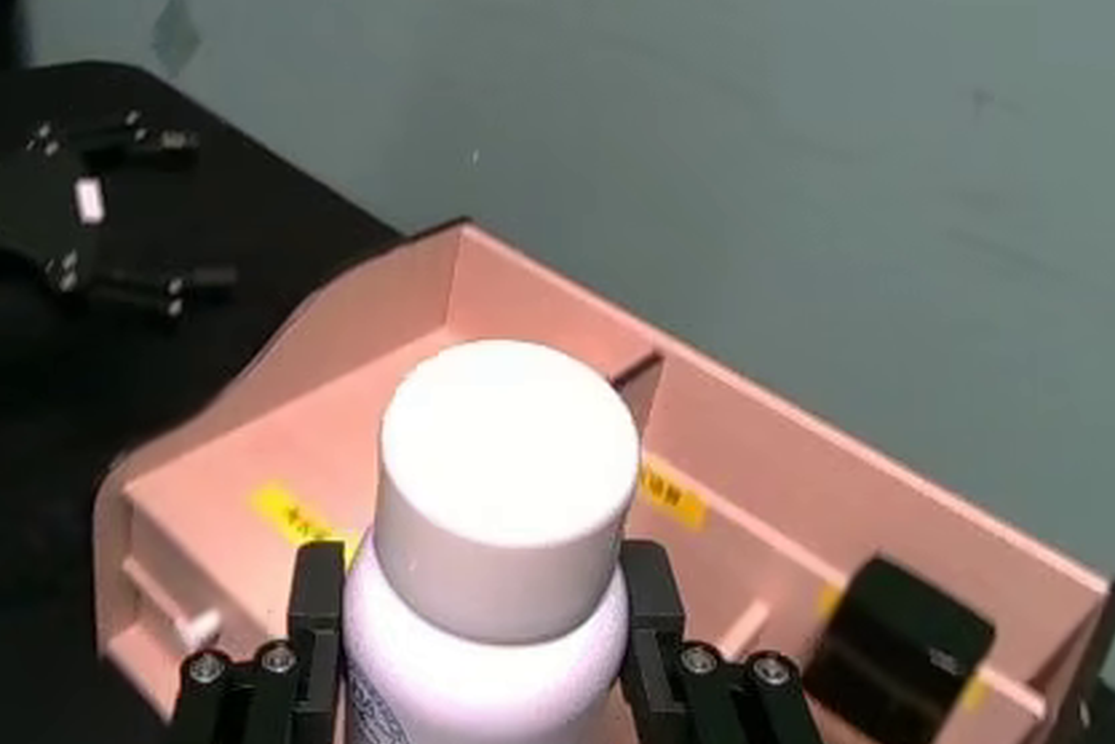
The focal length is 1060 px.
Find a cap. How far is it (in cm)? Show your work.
Pixel: (506, 442)
Edge pixels: (494, 641), (517, 343)
Size in the image = sqrt((517 - 494)**2 + (641 - 343)**2) = 299 px
True size ~ 3.8 cm
Distance from the camera = focal length * true size / size in the image = 1060 * 3.8 / 299 = 13.5 cm
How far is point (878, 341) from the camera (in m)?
0.516
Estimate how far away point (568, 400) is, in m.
0.138
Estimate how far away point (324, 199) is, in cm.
75.8
